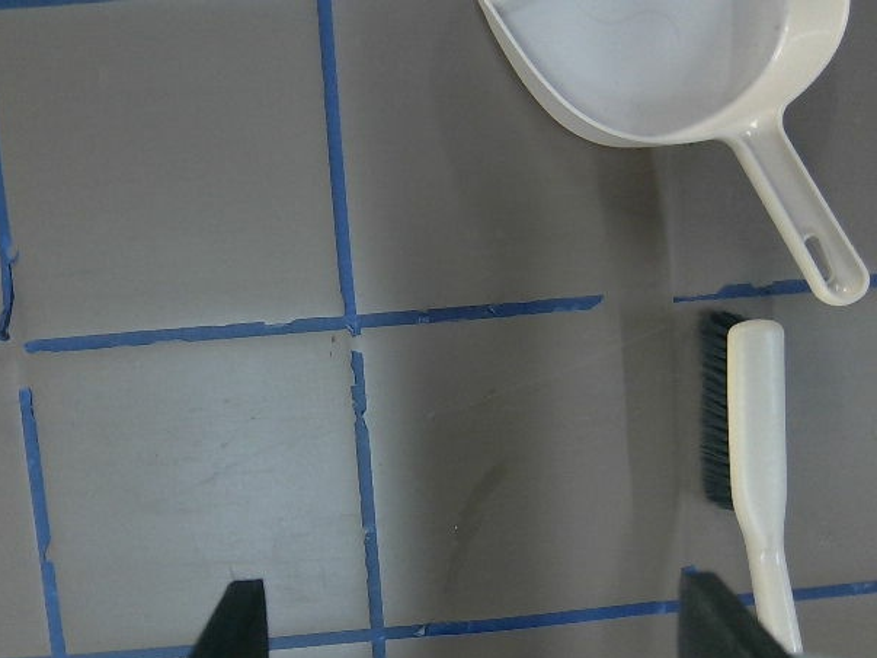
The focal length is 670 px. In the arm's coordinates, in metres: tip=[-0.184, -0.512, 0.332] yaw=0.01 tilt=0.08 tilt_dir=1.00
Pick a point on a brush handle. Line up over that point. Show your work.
Brush handle: pixel (755, 341)
Spot straight below the gripper: (417, 407)
Gap right in the picture: about 0.227 m
Gap up in the picture: about 0.045 m
Picture right, in the arm's axes = (cos(yaw), sin(yaw)) = (cos(0.01), sin(0.01)) = (1.000, 0.010)
Picture up, in the arm's axes = (-sin(yaw), cos(yaw)) = (-0.010, 1.000)
Move = gap right * picture right + gap up * picture up = 0.227 * (1.000, 0.010) + 0.045 * (-0.010, 1.000) = (0.227, 0.047) m
Target = tip + move = (-0.184, -0.512) + (0.227, 0.047) = (0.043, -0.465) m
Distance to move = sqrt(0.227^2 + 0.047^2) = 0.232 m
Lined up already (within 0.02 m)? 0.232 >= 0.02, so no
